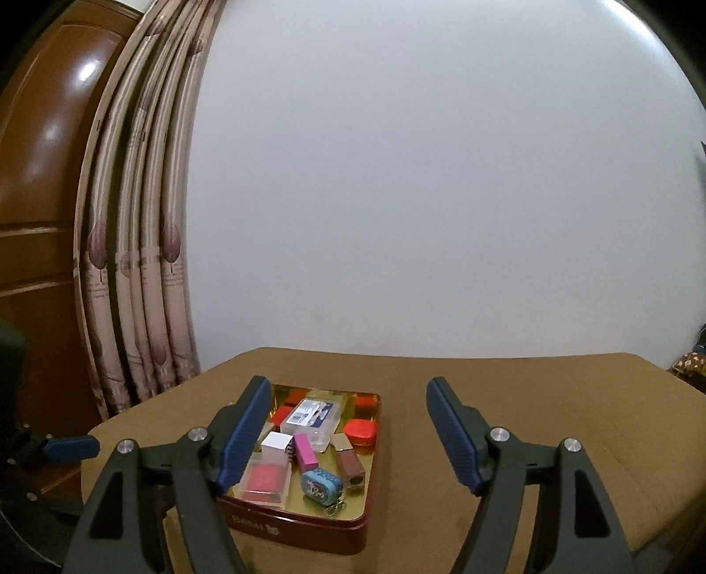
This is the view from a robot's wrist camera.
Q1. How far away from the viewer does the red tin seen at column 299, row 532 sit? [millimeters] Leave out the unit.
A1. 153

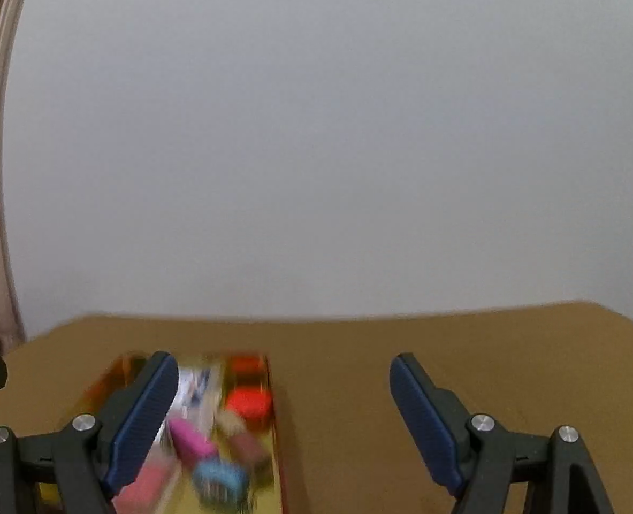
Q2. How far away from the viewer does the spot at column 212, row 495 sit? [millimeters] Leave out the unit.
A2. 183

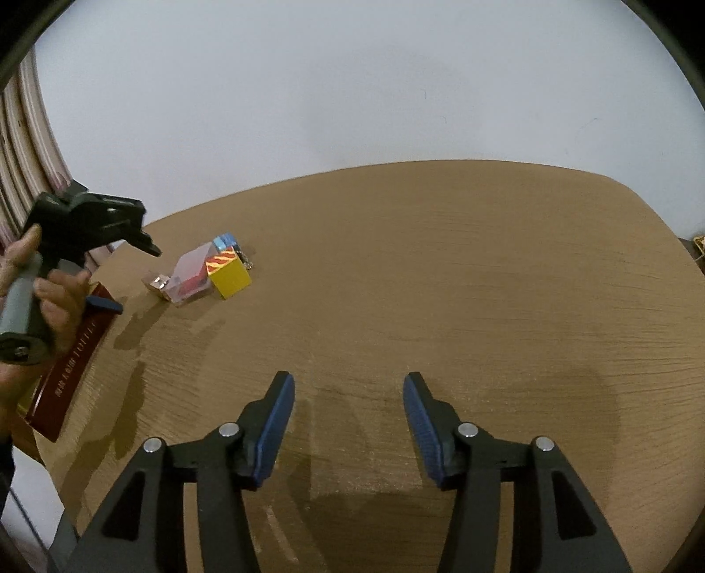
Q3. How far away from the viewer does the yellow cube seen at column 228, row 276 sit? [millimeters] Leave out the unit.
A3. 235

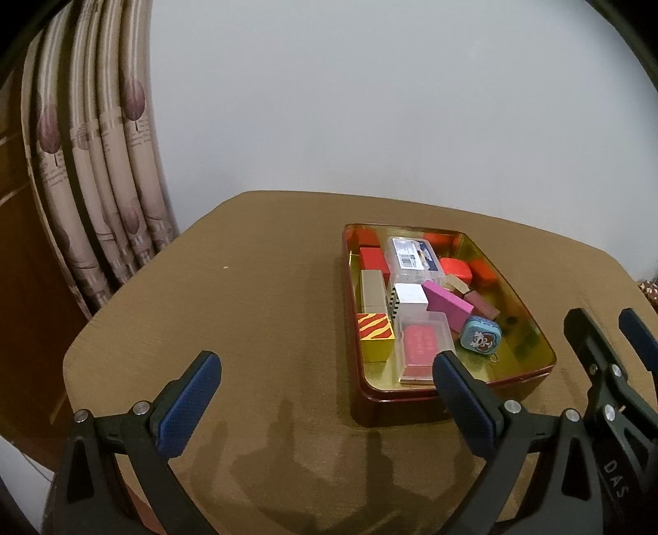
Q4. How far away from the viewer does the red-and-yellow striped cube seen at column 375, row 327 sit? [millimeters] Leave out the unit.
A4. 191

